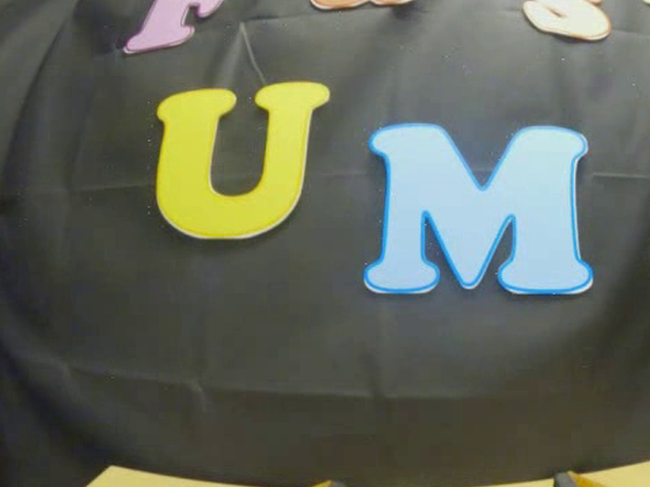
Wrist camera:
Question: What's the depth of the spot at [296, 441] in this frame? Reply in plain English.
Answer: I'd estimate 56.9 centimetres.

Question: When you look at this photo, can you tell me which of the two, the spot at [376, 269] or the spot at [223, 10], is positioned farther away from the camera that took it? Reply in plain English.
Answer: The spot at [223, 10] is deeper.

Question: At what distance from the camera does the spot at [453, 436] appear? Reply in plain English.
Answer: 53.1 centimetres, roughly.

